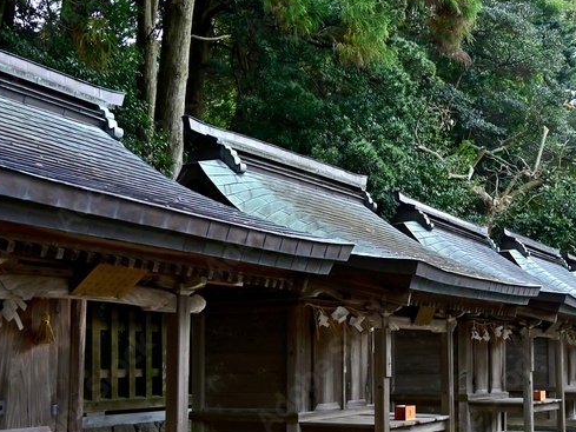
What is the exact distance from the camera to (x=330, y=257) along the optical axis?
6188mm

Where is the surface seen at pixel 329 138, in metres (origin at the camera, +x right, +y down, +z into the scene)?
(0.78, -1.44, 15.29)

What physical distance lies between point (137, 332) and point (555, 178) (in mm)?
13772

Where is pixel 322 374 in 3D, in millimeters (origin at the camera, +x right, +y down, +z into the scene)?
(357, 1654, 8426)

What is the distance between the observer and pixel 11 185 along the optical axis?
3881 millimetres

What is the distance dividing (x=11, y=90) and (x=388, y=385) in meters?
4.05

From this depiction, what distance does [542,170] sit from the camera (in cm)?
2077

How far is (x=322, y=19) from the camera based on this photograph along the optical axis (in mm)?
14955

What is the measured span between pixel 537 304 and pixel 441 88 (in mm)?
9822

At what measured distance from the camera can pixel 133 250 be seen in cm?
495

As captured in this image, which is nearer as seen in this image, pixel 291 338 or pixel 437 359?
pixel 291 338

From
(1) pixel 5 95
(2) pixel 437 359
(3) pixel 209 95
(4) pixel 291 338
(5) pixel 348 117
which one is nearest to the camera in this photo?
(1) pixel 5 95

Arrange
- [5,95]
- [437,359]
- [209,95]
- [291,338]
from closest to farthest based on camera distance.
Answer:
[5,95]
[291,338]
[437,359]
[209,95]

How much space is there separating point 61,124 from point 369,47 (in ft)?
22.1

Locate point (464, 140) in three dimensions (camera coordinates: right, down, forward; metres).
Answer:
(4.26, -1.82, 19.44)

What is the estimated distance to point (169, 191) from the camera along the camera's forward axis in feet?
18.3

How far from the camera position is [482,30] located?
2074 cm

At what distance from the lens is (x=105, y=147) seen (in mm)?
6498

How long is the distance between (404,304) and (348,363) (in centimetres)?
173

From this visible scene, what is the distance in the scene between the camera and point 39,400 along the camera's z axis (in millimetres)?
5774

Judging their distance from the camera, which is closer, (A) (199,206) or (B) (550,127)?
(A) (199,206)

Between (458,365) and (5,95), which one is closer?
(5,95)

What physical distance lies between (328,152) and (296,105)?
1134 millimetres
